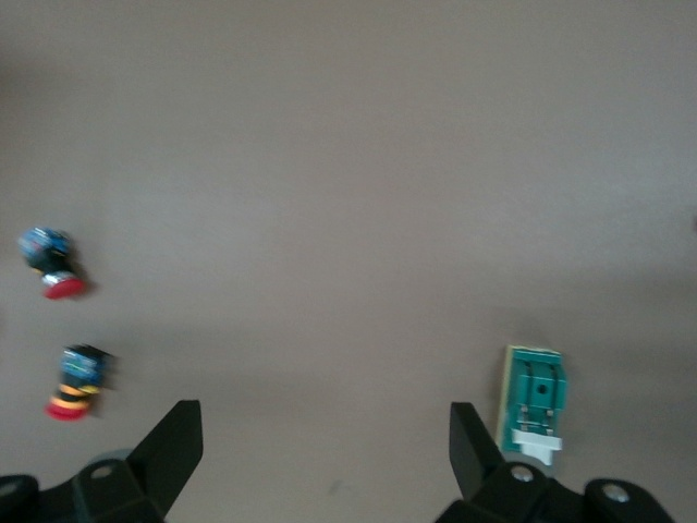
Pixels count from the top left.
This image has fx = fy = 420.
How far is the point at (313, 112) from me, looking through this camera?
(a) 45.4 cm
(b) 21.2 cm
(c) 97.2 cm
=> a
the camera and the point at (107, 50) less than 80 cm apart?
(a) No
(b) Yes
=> b
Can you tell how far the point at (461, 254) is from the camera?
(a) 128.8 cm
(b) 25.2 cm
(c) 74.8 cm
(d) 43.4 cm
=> d
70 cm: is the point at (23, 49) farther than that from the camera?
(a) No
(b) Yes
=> a
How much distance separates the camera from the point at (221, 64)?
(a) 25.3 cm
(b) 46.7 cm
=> b
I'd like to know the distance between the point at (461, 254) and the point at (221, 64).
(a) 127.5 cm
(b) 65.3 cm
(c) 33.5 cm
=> c
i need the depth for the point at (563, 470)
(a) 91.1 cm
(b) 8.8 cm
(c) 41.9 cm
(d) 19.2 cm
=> c
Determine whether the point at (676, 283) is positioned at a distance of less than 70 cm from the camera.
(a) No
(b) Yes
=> b
